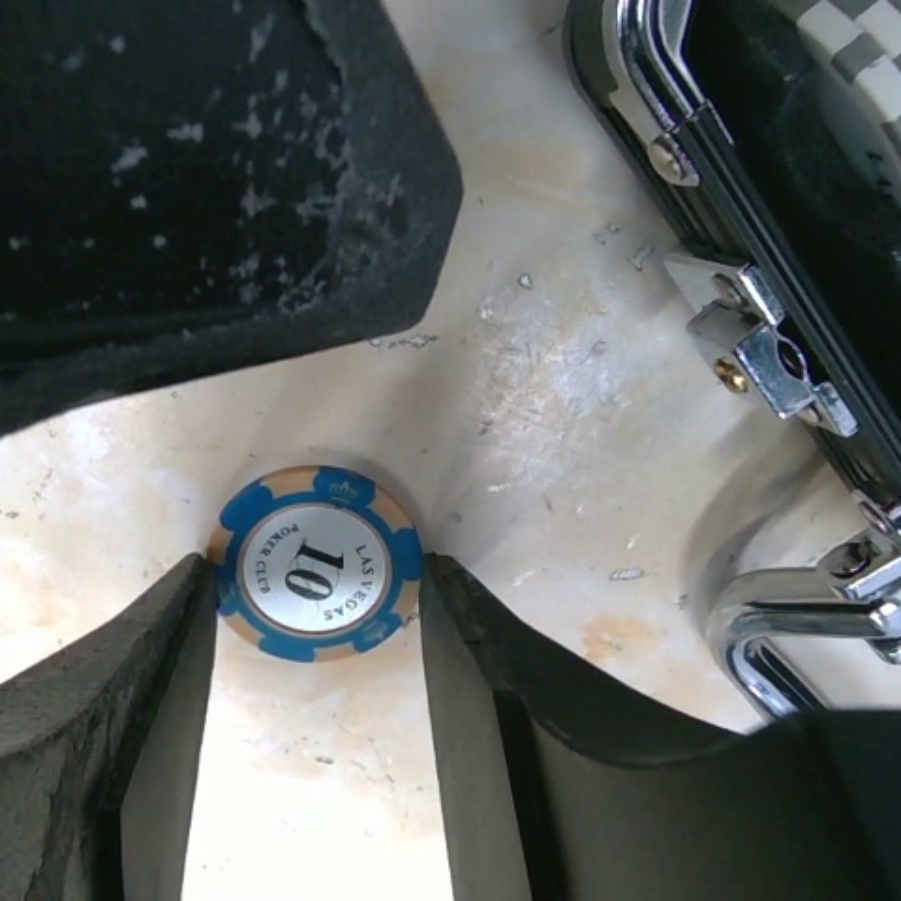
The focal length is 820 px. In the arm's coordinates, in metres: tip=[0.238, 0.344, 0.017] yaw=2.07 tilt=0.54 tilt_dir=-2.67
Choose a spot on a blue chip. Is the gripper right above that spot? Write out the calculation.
Blue chip: at (312, 543)
Spot straight below the gripper: (322, 567)
Offset right in the image ≈ -0.002 m
Offset up in the image ≈ 0.005 m
Image right, in the arm's axes = (cos(yaw), sin(yaw)) = (cos(2.07), sin(2.07)) = (-0.479, 0.878)
Image up, in the arm's axes = (-sin(yaw), cos(yaw)) = (-0.878, -0.479)
Move = offset right · image right + offset up · image up = -0.002 · (-0.479, 0.878) + 0.005 · (-0.878, -0.479) = (-0.003, -0.004) m
Goal = tip + move = (0.238, 0.344) + (-0.003, -0.004) = (0.235, 0.340) m
Distance to move = √((-0.003)² + (-0.004)²) = 0.005 m
Lined up (within 0.02 m)? 0.005 < 0.02, so yes
